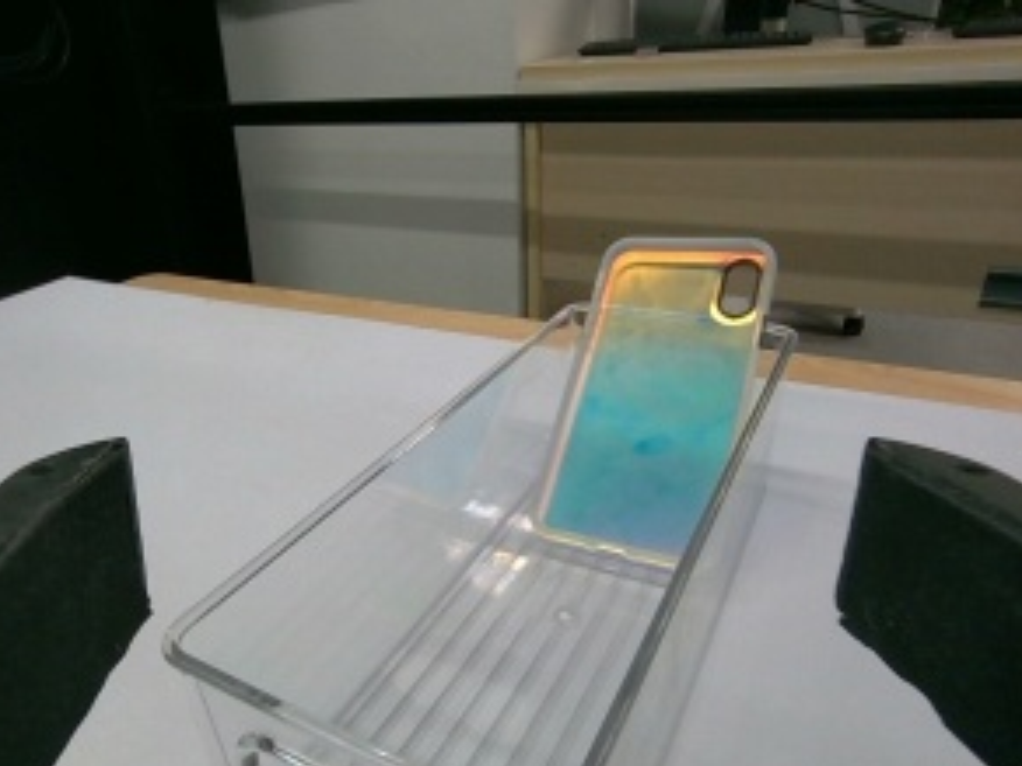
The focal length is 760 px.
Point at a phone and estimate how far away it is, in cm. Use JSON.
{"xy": [652, 414], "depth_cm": 31.8}
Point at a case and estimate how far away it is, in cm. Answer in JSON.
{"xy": [442, 659], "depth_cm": 25.8}
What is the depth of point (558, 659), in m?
0.253
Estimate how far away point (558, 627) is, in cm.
26.7
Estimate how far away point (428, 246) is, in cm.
173.4
